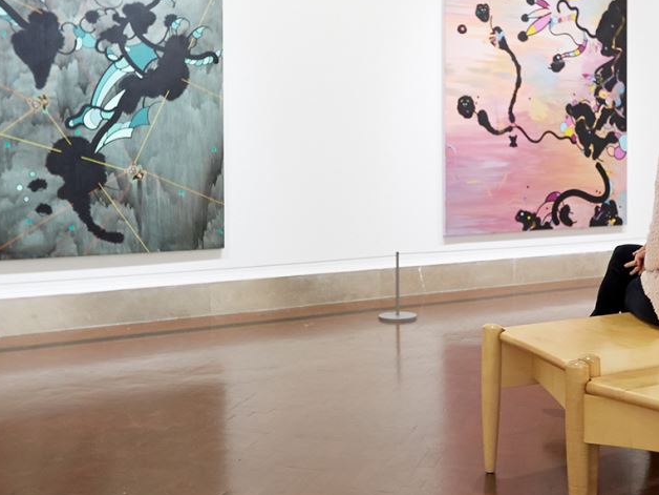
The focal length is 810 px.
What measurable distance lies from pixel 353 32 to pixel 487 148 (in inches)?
58.9

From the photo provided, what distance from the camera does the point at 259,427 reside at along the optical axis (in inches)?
138

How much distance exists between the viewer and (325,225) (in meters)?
6.23

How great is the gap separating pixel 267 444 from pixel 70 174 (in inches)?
112

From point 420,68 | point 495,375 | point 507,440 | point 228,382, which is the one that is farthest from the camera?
point 420,68

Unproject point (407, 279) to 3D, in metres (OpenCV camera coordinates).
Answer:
(0.65, 0.25, 6.52)

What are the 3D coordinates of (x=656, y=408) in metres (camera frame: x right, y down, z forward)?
(0.80, 0.39, 1.92)

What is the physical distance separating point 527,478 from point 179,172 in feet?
11.9

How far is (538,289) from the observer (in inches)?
271

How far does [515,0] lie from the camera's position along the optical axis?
6.72m

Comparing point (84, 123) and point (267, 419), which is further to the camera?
point (84, 123)

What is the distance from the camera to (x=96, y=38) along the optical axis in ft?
17.8

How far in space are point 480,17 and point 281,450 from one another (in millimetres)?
4556

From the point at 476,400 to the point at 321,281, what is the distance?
260 cm

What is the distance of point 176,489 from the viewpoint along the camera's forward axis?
2.89m

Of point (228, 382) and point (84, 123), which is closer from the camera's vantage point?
point (228, 382)

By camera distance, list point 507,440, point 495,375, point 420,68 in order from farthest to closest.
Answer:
point 420,68, point 507,440, point 495,375

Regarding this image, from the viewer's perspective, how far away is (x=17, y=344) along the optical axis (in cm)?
528

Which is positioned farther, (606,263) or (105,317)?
(606,263)

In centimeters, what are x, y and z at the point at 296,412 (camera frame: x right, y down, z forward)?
(-13, 72, 370)

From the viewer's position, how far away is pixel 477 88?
6.61 m

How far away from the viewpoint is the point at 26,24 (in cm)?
529

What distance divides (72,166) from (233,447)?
9.24ft
